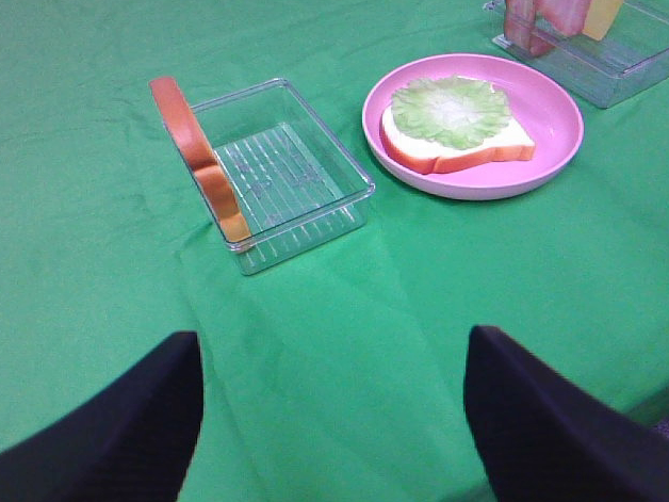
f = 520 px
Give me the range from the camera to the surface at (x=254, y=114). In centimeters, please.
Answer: Its depth is about 55.2 cm.
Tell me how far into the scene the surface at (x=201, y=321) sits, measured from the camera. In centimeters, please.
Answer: Estimated at 41.8 cm.
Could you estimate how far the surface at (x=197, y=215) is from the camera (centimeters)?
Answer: Estimated at 49.0 cm.
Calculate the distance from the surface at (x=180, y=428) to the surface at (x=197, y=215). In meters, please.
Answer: Looks like 0.402 m.
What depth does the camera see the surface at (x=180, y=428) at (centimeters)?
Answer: It's 10.6 cm away.
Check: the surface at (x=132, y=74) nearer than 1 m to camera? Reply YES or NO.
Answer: YES.
